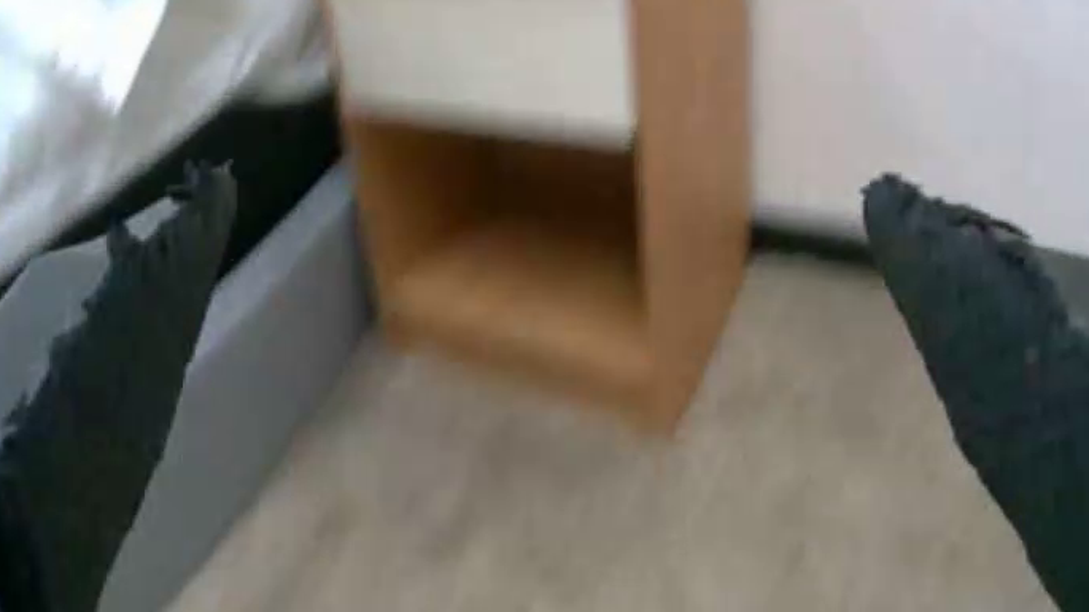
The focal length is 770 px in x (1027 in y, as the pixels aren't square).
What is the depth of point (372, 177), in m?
0.95
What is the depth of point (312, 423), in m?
0.93
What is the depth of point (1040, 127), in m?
0.82
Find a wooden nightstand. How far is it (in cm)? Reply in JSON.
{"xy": [544, 51], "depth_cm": 73.1}
